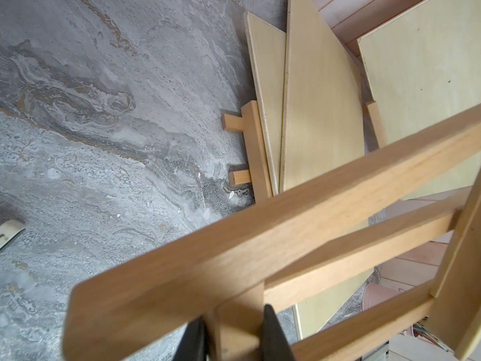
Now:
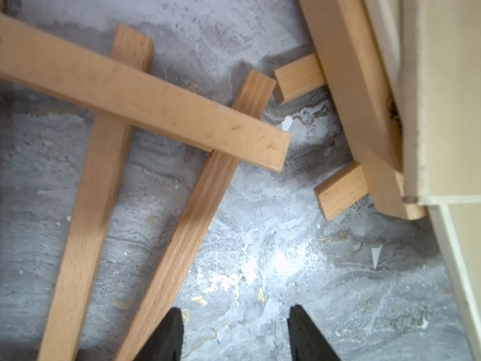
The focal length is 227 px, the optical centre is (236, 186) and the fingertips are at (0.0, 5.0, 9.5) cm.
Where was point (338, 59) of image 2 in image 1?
[257, 176]
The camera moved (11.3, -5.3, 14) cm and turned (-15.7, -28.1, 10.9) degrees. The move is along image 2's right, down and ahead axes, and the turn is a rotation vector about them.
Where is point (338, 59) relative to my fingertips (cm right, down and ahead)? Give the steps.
In image 1: (257, 176)
Lens distortion: small
With the camera's turn undone = (257, 176) rotated by (15.7, 28.1, -10.9) degrees = (381, 84)
Disparity in x = 381 − 338 = 43 px
Pixels from centre = 381 − 236 = 145 px
Depth = (focal length × move right − pixels from centre × move ahead) / disparity = (227 × 11.3 − 145 × 14) / 43 = (2565.1 − 2030) / 43 = 535.1 / 43 = 12.4 cm
Right of the camera ≈ 5.6 cm
Down from the camera ≈ -6.5 cm
Offset = (right, down, depth) − fingertips = (5.6, -6.5, 12.4) − (0.0, 5.0, 9.5) = (5.6, -11.5, 2.9) cm
If I closed now, would that point be between the fingertips? no
